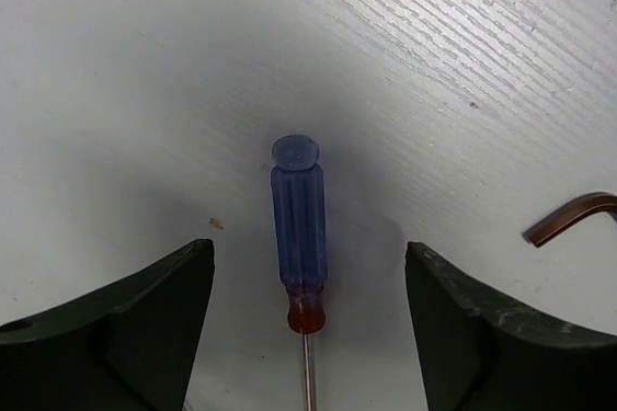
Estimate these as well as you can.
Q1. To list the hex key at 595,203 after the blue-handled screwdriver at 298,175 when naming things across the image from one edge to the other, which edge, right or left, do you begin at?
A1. Left.

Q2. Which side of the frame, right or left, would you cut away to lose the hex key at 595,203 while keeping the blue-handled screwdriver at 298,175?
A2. Right.

